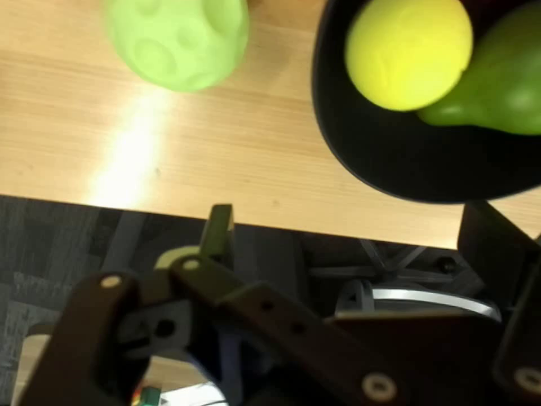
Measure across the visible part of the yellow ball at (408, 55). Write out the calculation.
Actual size ≈ 5.5 cm
Opposite edges: (345, 55), (470, 55)
Apparent size = 470 - 345 = 125 px
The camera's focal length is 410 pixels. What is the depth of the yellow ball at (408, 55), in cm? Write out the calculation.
Distance = focal length · actual size / apparent size = 410 · 5.5 / 125 = 18.0 cm
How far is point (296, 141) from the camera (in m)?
0.283
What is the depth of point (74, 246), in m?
1.657
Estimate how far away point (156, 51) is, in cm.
17.5
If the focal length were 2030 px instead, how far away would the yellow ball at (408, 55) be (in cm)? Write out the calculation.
Distance = focal length · actual size / apparent size = 2030 · 5.5 / 125 = 89.3 cm
